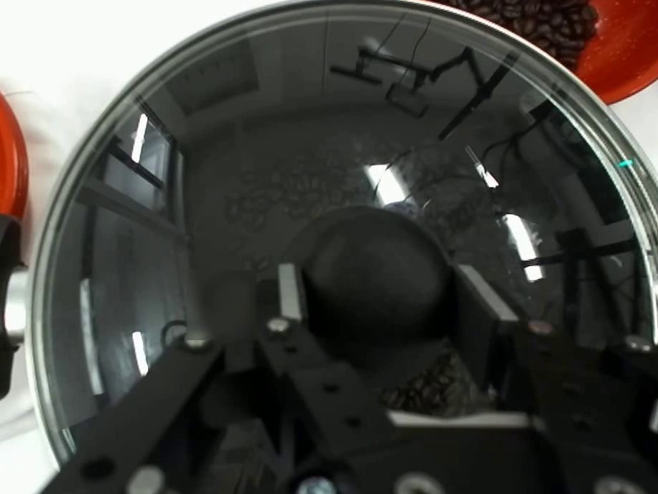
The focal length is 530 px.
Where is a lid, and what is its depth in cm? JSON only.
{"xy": [347, 104], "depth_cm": 22.7}
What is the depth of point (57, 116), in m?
0.346
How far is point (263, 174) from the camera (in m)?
0.220
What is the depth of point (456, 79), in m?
0.223
